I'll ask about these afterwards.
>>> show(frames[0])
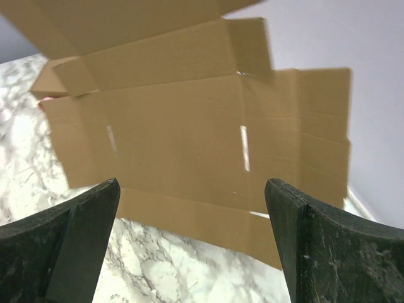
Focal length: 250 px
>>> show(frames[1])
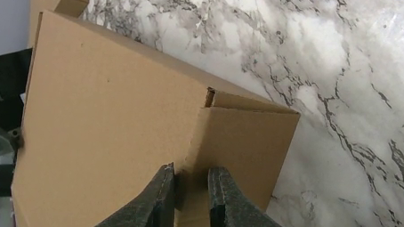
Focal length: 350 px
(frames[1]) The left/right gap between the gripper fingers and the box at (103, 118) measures 5.6 cm to the left.
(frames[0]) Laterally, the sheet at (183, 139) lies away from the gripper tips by 1.7 cm to the left.
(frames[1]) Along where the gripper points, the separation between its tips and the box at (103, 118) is 5.6 cm.
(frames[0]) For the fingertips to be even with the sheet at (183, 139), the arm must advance 14.3 cm.
